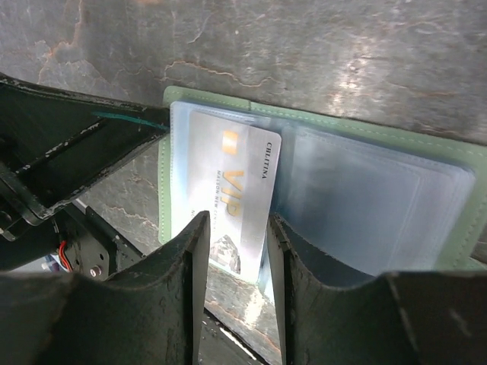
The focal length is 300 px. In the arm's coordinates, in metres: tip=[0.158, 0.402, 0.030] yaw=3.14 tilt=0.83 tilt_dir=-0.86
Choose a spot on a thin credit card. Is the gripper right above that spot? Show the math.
Thin credit card: at (232, 156)
Spot straight below the gripper: (249, 212)
Error right in the picture ≈ -0.008 m
Error up in the picture ≈ 0.030 m
Picture right, in the arm's axes = (cos(yaw), sin(yaw)) = (cos(3.14), sin(3.14)) = (-1.000, 0.002)
Picture up, in the arm's axes = (-sin(yaw), cos(yaw)) = (-0.002, -1.000)
Move = error right × picture right + error up × picture up = -0.008 × (-1.000, 0.002) + 0.030 × (-0.002, -1.000) = (0.008, -0.030) m
New position = tip + move = (0.158, 0.402) + (0.008, -0.030) = (0.166, 0.372) m
Distance to move = √(0.008² + (-0.030)²) = 0.031 m
Lined up (within 0.02 m)? 0.031 ≥ 0.02, so no
